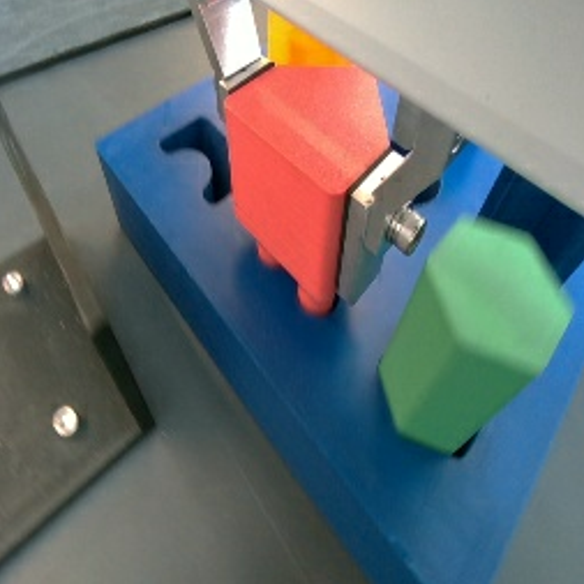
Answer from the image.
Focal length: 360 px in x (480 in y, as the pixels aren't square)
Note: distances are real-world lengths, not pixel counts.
Please give distance of the point at column 238, row 248 from the point at column 506, row 130.
=> Looks like 11.9 cm.
How far apart are the point at column 520, row 275 and the point at column 418, row 255 in real space, point to point?
=> Straight line: 7.1 cm.
Depth to the point at column 418, row 255, please.
=> About 17.1 cm.
Need depth of the point at column 437, row 358 from the camera.
=> It's roughly 10.2 cm from the lens.
camera to the point at column 520, row 275 distance pls
=> Roughly 10.2 cm from the viewpoint.
How far back from the lens is the point at column 506, row 130?
=> Close to 6.3 cm.
Please tell me the depth of the point at column 345, row 155 as seen from the camera.
=> 11.8 cm.
